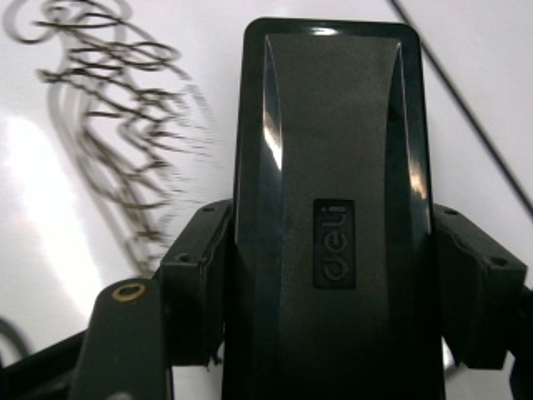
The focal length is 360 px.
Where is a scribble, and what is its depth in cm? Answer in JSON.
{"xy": [132, 125], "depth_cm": 11.7}
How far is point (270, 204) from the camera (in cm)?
7.7
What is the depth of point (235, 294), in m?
0.074
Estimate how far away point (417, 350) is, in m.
0.071
